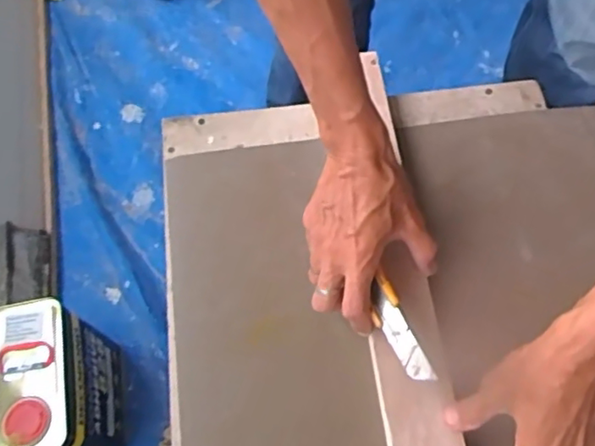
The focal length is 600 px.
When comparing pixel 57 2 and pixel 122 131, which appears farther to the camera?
pixel 57 2

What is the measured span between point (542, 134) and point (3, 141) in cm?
83.9

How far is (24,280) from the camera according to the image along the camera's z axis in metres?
0.901

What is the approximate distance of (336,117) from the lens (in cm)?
44.0

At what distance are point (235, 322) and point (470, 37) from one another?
84.7 cm

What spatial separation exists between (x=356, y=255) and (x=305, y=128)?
0.178 m

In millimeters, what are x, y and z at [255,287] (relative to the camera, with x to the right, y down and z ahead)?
(-37, 57, 533)

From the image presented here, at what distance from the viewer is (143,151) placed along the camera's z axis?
105.4 cm

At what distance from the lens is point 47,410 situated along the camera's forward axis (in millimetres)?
659

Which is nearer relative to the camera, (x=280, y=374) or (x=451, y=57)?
(x=280, y=374)

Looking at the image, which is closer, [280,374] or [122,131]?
[280,374]

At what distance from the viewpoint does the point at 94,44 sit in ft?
3.756

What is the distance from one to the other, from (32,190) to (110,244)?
0.549 ft

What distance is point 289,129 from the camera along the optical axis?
592 mm

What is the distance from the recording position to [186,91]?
1.109m

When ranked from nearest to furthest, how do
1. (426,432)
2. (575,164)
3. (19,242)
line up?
(426,432)
(575,164)
(19,242)

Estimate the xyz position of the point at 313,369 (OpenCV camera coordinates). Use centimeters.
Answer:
(1.4, 12.6, 52.4)

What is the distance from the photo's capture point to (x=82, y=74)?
1.114 meters

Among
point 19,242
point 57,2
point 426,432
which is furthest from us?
point 57,2

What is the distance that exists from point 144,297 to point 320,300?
519 millimetres

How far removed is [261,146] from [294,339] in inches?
7.32

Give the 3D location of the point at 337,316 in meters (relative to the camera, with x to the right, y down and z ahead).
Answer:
(0.035, 0.083, 0.538)

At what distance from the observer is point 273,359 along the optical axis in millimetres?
524
